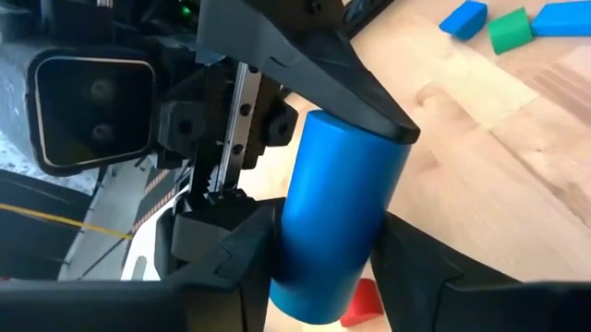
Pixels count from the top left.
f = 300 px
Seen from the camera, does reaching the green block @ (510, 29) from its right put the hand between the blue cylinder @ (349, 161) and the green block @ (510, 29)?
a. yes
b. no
b.
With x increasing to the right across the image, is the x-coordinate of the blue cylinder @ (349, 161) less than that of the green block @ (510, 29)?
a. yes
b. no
a.
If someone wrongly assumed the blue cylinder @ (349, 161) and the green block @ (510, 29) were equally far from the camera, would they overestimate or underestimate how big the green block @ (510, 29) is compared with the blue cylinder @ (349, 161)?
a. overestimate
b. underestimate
b.
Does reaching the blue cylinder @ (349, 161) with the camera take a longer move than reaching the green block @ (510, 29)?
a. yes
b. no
b.
